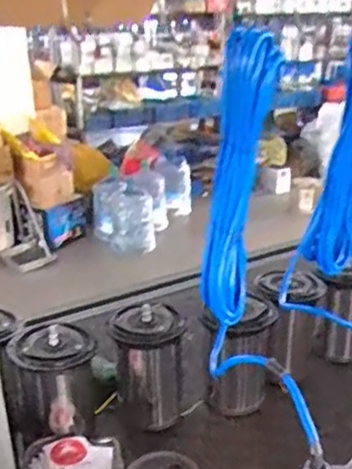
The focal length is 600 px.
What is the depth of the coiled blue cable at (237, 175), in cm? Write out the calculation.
Endpoints: (258, 28), (217, 318)
Actual size ≈ 37.2 cm
Apparent size = √((258 − 217)² + (318 − 28)²) = 293 px
Distance from the camera = focal length × actual size ÷ apparent size = 600 × 37.2 ÷ 293 = 76.2 cm
